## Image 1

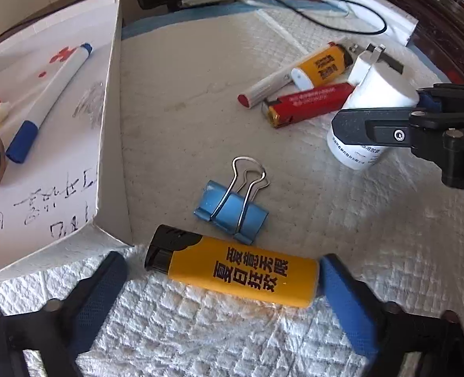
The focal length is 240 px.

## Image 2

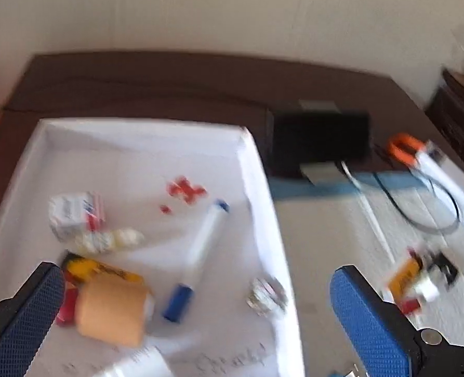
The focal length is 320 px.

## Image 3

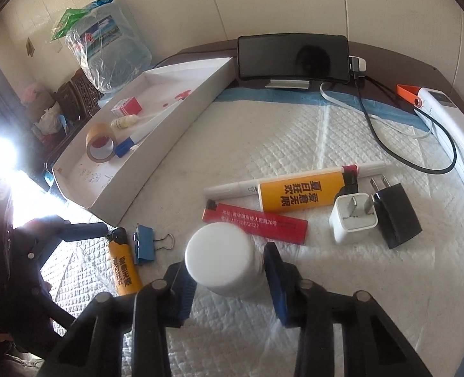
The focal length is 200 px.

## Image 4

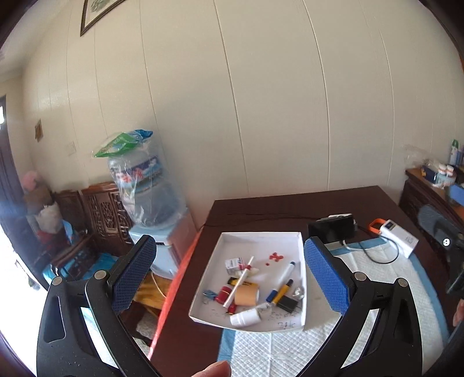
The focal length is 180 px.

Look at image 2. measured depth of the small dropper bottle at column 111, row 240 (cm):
27
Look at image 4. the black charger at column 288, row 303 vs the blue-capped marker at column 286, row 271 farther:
blue-capped marker
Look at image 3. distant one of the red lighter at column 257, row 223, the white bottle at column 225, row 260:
red lighter
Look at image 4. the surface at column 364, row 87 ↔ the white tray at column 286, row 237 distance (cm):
72
